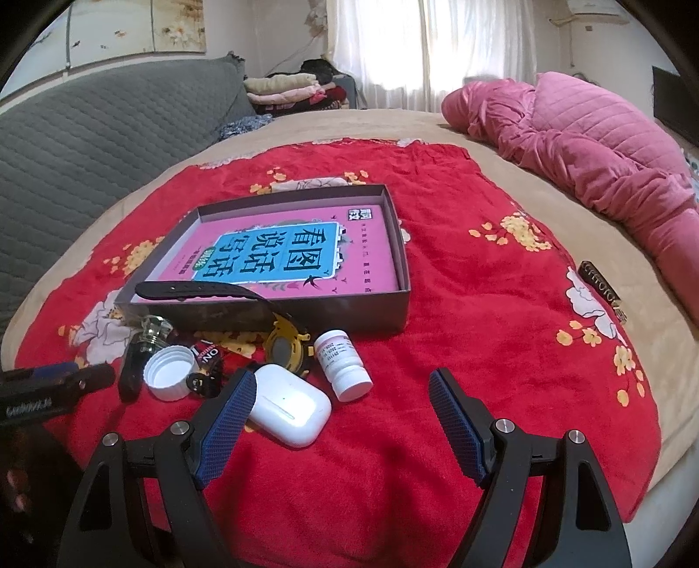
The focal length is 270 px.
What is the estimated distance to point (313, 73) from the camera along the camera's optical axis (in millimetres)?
1832

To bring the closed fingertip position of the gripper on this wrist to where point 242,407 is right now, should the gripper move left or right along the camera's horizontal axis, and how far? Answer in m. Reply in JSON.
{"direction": "left", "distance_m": 0.042}

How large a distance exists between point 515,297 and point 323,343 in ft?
0.633

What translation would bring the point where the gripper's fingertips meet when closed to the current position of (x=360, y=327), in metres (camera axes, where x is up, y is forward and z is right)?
(0.015, 0.084, 0.011)

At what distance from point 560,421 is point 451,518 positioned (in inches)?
4.18

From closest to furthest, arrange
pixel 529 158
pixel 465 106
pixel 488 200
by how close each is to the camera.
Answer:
pixel 488 200, pixel 529 158, pixel 465 106

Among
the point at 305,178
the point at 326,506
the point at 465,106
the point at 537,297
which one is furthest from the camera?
the point at 465,106

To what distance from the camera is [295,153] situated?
0.622 m

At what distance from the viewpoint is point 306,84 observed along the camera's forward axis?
1434 millimetres

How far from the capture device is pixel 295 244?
30.5 centimetres

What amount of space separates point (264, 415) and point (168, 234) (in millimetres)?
306

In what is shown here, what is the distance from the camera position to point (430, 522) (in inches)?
4.15

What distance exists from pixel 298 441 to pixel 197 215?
1.261ft

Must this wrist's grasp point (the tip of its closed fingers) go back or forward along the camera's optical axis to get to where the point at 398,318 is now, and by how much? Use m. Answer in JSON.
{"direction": "forward", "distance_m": 0.077}

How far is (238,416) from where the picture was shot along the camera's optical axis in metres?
0.091

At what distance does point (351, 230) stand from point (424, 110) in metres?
2.694

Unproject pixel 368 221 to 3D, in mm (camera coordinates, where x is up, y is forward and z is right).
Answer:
(99, 331, 30)

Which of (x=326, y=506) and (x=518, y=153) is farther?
(x=518, y=153)

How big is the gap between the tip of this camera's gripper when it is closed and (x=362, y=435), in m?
0.055

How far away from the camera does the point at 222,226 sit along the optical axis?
36.6 cm

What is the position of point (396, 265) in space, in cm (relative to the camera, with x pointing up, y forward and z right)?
(3.2, 25.1, 4.8)

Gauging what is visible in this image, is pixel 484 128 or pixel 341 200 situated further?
pixel 484 128

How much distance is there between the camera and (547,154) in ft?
1.534

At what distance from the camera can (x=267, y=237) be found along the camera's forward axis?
0.322m

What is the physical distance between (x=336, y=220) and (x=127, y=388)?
30.5 cm

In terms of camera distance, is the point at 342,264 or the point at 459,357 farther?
the point at 342,264

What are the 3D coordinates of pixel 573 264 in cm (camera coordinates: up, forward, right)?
(4.5, 25.2, 29.5)
